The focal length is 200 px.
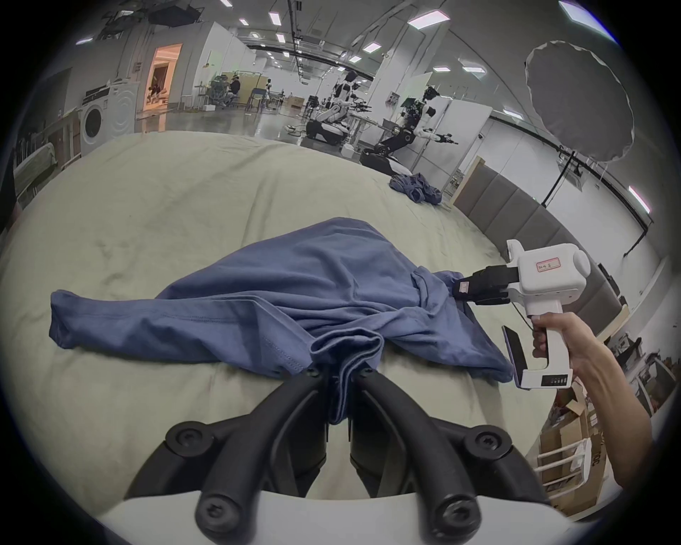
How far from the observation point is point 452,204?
1.14 m

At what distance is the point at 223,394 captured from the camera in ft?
0.41

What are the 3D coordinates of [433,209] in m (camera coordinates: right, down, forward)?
(0.405, -0.277, 0.793)

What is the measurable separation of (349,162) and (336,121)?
3792 mm

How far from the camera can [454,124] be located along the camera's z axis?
2.17 m

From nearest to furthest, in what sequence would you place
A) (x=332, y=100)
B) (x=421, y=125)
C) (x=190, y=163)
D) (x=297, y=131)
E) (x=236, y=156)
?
(x=190, y=163)
(x=236, y=156)
(x=421, y=125)
(x=332, y=100)
(x=297, y=131)

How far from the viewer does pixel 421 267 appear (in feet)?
1.02

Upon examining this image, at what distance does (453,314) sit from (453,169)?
2.86 m

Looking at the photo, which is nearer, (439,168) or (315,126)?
(439,168)

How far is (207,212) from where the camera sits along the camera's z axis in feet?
0.87

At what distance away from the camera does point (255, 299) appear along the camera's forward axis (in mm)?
162

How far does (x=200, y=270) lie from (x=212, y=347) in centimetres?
8.4

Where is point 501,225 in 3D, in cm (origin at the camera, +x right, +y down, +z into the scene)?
(83.9, -24.7, 81.1)

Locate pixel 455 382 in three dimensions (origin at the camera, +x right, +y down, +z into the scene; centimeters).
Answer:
(15.5, 14.6, 21.6)

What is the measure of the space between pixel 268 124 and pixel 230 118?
922mm

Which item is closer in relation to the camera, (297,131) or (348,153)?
(348,153)

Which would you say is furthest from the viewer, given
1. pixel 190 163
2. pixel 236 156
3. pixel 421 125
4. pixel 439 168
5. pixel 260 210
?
pixel 439 168

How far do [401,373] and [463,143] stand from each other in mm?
3102

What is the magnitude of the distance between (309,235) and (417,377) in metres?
0.23

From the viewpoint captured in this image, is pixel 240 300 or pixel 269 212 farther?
pixel 269 212

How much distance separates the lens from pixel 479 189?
0.94 m

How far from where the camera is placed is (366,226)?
33.9 cm

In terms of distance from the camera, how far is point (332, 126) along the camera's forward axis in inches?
126.92
